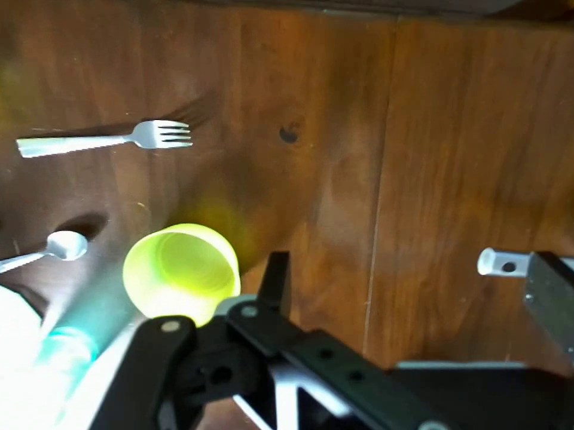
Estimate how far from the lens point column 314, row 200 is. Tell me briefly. Looks like 18.2 inches.
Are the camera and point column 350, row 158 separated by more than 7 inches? Yep
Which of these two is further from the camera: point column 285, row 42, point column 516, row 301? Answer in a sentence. The farther one is point column 516, row 301.
